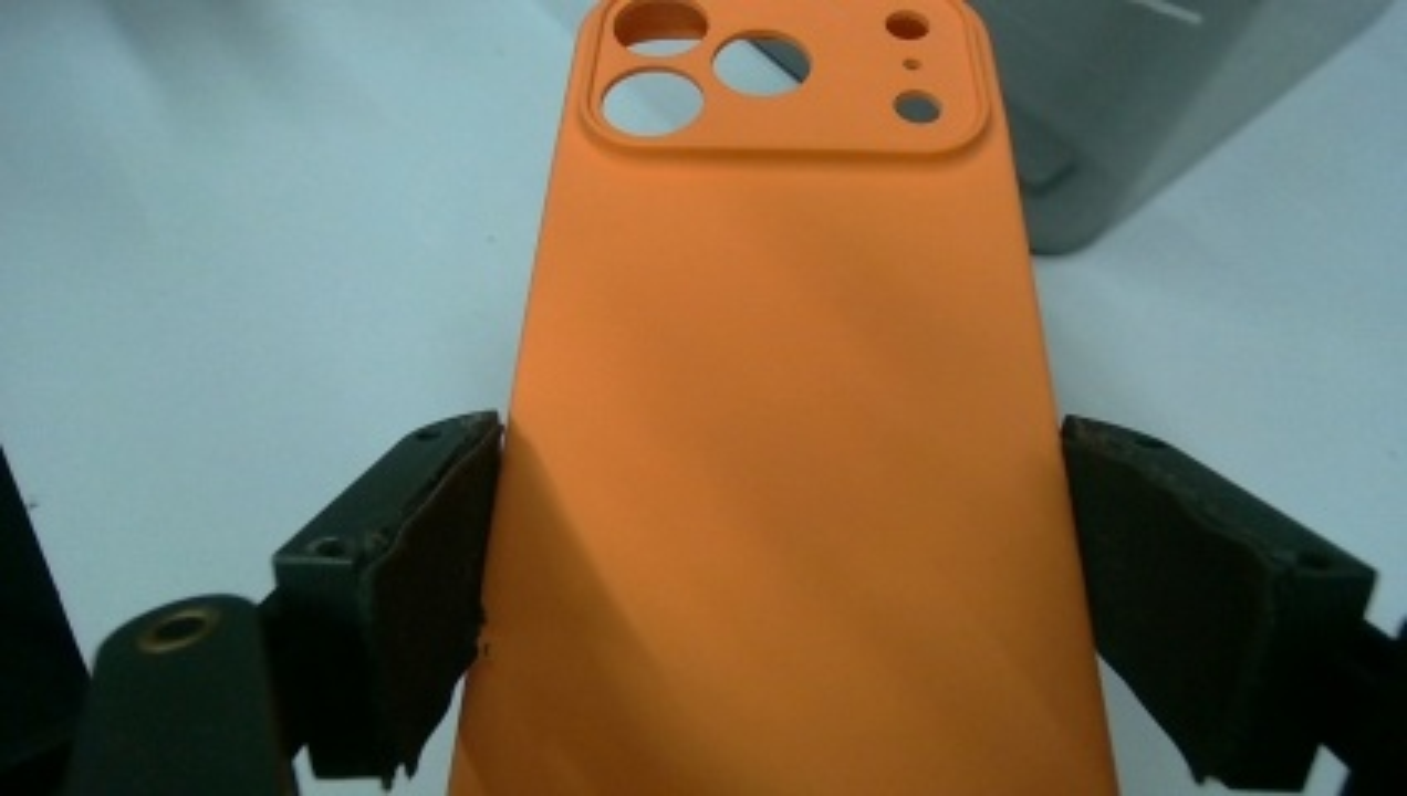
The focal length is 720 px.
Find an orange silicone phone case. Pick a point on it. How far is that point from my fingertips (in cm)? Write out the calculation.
Where the fingertips would meet: at (759, 440), depth ~ 11.2 cm
Orange silicone phone case: at (788, 621), depth ~ 7.2 cm
Ahead = object depth - fingertip depth = 7.2 - 11.2 = -4.0 cm
Right of the fingertips ~ 0.0 cm
Down from the fingertips ~ 1.6 cm
Total distance = sqrt(ahead**2 + right**2 + down**2) = sqrt((-4.0)**2 + 0.0**2 + 1.6**2) = 4.3 cm
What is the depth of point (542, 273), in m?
0.092
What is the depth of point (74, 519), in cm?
17.5
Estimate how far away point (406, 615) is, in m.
0.062
